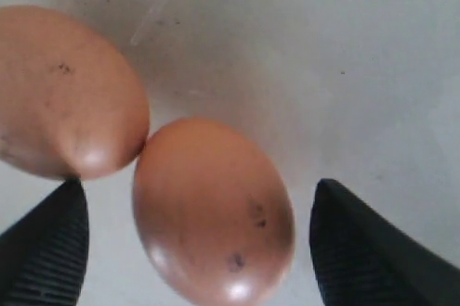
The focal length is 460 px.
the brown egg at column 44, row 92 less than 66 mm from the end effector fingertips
yes
